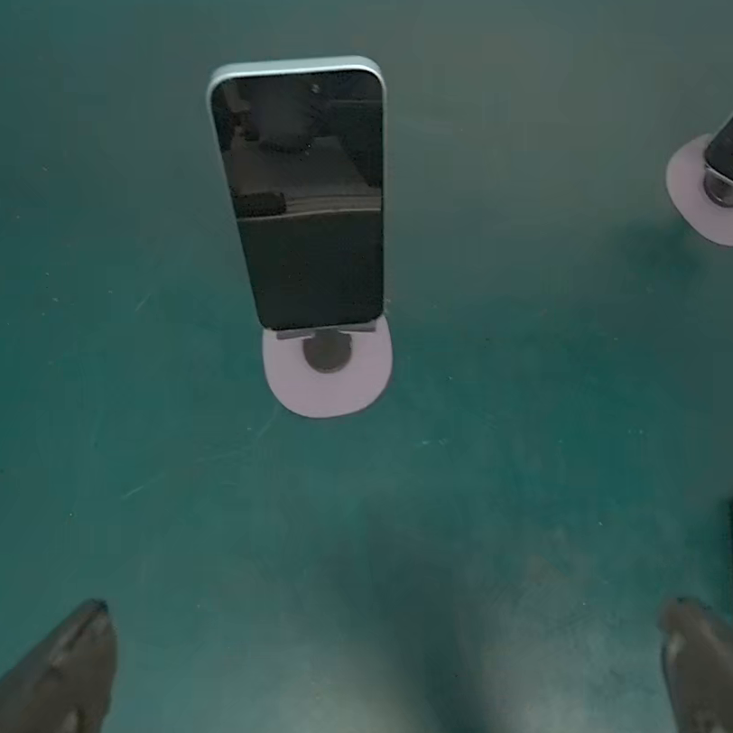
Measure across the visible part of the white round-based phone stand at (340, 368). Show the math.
Real size ≈ 8.2 cm
Edges: (266, 376), (392, 363)
Size in pixels = √((392 - 266)² + (376 - 363)²) = 127 px
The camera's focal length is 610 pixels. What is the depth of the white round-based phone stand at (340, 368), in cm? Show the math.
Depth = focal length · real size / size in pixels = 610 · 8.2 / 127 = 39.4 cm
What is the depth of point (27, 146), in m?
0.431
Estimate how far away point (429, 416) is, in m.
0.390
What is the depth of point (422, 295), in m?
0.416
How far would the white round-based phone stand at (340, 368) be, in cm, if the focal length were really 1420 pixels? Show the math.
Depth = focal length · real size / size in pixels = 1420 · 8.2 / 127 = 91.7 cm
